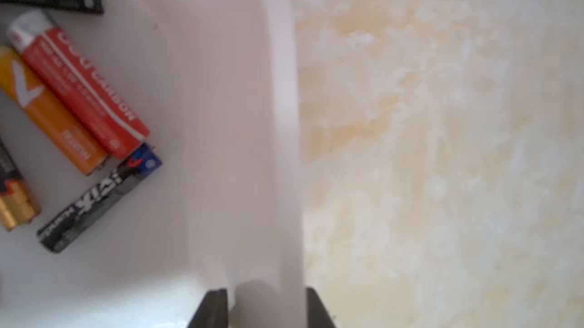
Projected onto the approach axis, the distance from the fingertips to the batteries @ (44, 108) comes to 1 in.
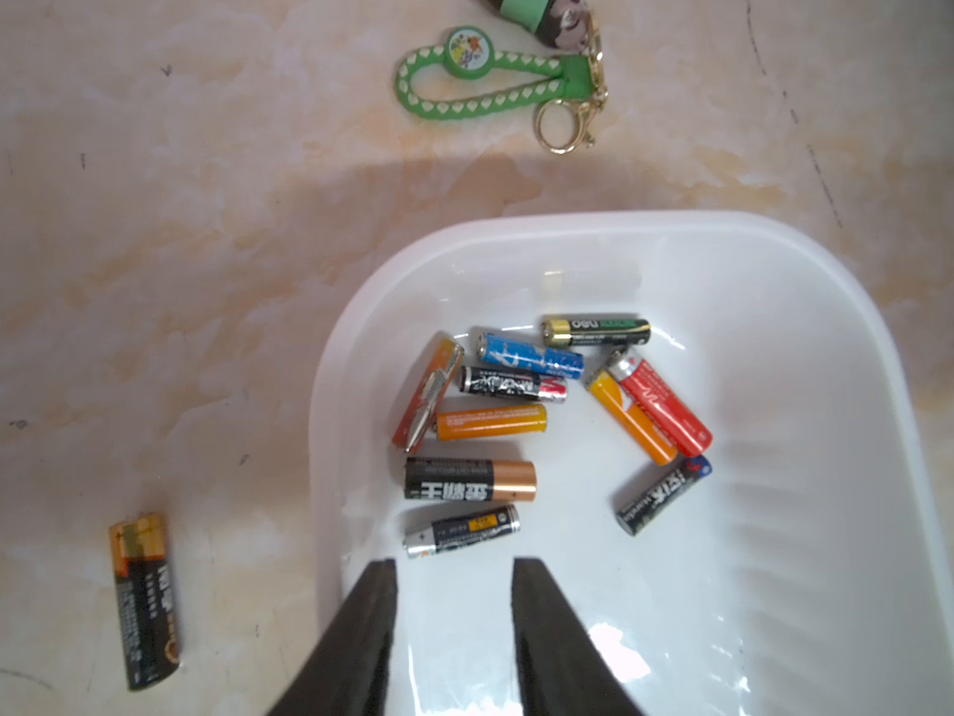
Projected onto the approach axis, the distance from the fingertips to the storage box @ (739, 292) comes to 3 in.
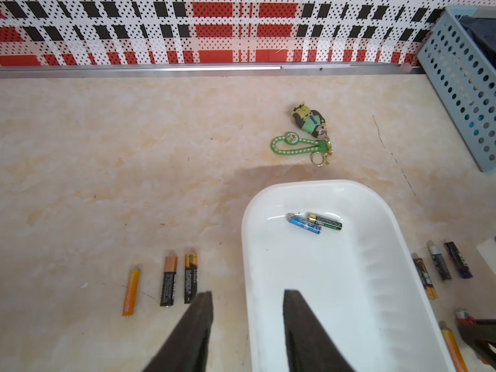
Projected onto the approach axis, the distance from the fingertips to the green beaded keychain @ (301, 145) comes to 10 in.
